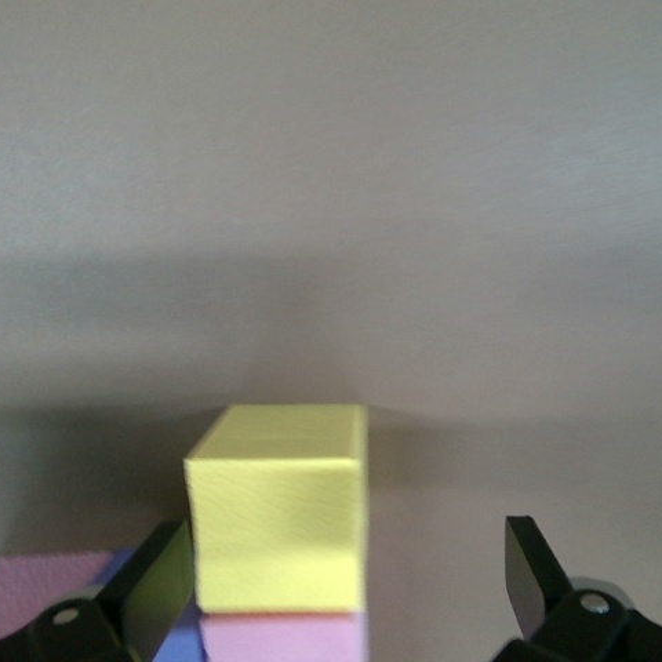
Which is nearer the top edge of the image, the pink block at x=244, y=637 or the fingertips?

the fingertips

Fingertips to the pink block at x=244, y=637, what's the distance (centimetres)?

approximately 7.0cm

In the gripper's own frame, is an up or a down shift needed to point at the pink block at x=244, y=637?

down

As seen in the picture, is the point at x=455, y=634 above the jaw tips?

no

